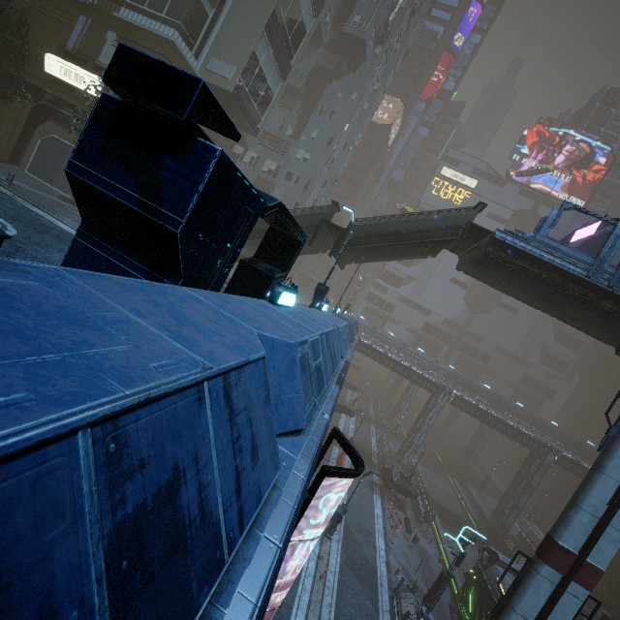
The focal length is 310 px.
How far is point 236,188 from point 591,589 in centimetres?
2056

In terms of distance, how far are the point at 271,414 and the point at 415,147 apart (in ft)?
283

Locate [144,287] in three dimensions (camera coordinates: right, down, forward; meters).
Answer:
(-1.28, -0.18, 2.40)

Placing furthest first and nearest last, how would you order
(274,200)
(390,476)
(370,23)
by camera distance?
(370,23), (390,476), (274,200)

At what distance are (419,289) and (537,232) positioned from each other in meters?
65.9

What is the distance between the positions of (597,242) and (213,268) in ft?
73.5

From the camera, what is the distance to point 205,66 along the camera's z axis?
22.5 metres

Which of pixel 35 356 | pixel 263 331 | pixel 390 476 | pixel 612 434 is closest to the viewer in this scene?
pixel 35 356

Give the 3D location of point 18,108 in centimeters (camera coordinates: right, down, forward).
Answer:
(-2041, -1416, 2173)

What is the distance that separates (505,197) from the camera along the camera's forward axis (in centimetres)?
7550

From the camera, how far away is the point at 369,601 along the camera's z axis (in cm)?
1852

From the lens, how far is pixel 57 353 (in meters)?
1.07

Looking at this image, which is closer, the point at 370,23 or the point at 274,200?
the point at 274,200

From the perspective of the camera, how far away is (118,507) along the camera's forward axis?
0.94m

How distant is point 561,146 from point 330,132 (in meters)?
68.9

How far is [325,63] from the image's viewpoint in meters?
38.9

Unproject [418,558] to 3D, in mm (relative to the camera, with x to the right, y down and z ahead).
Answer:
(8646, 19713, 24594)

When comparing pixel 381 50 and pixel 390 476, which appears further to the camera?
pixel 381 50

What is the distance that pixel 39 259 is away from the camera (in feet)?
25.2

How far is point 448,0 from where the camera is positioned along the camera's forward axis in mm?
62594

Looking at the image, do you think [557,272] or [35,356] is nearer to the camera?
[35,356]

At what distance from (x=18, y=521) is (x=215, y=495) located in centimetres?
90

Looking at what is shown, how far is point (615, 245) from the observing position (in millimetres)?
14188
